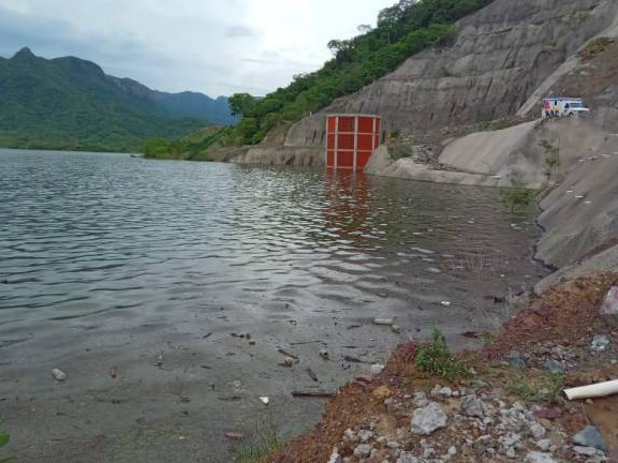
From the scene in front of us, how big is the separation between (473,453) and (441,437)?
0.31 metres

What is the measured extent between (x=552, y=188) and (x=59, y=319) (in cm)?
3125

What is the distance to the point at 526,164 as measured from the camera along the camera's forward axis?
45.6 m

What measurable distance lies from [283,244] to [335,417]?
1364 cm

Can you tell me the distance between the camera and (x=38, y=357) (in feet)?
27.8

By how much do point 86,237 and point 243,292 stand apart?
9.45 m

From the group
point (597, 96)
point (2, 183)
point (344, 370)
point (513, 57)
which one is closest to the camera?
point (344, 370)

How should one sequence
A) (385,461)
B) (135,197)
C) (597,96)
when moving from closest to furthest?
1. (385,461)
2. (135,197)
3. (597,96)

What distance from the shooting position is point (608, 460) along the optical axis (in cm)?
429

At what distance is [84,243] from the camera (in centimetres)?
1803

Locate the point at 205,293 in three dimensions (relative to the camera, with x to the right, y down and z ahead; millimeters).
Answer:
(-2542, 1512, 12635)

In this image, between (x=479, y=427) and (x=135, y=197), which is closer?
(x=479, y=427)

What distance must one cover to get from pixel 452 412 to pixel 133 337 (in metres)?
6.53

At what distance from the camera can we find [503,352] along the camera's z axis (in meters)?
6.66

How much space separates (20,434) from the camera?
6.25 metres

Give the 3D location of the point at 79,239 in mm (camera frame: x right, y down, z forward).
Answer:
(-8440, 298, 18772)

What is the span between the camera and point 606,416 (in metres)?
5.02

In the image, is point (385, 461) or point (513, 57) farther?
point (513, 57)

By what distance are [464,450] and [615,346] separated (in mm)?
3389

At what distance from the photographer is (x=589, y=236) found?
14.4 metres

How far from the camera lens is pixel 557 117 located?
44836 mm

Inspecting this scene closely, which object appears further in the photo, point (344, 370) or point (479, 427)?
point (344, 370)

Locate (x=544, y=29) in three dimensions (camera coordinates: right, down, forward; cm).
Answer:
(3410, -2935, 7723)
